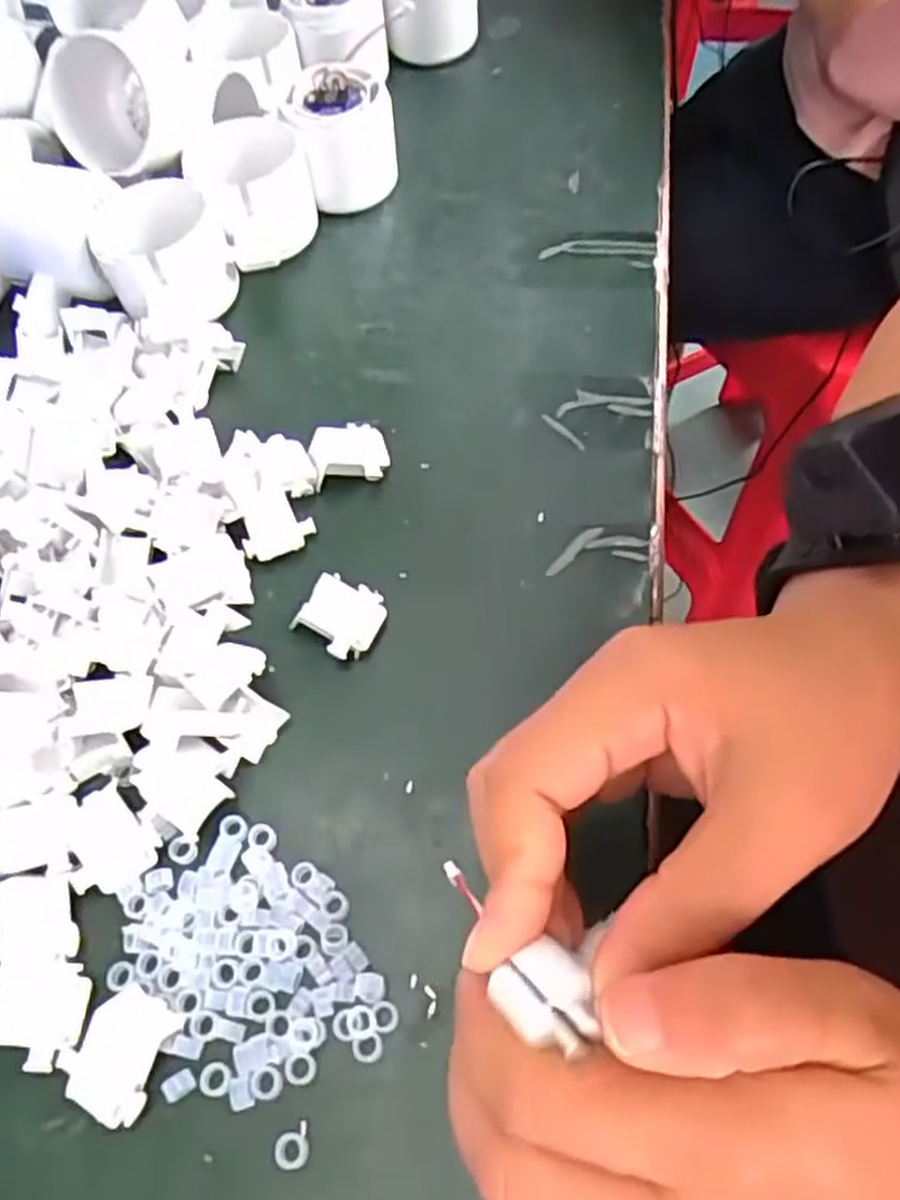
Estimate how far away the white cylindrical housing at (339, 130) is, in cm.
45.3
